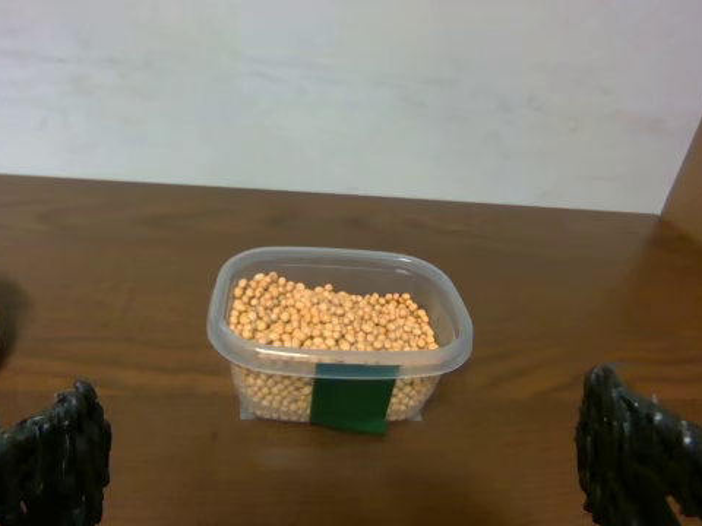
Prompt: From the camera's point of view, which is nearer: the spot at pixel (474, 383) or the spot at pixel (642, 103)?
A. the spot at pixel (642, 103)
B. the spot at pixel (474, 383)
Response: B.

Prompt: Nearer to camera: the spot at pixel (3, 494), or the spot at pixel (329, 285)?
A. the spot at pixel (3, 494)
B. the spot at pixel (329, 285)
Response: A.

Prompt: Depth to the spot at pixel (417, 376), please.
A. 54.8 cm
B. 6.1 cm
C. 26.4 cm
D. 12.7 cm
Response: C.

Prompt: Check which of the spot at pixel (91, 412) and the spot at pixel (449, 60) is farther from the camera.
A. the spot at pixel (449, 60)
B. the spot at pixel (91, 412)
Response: A.

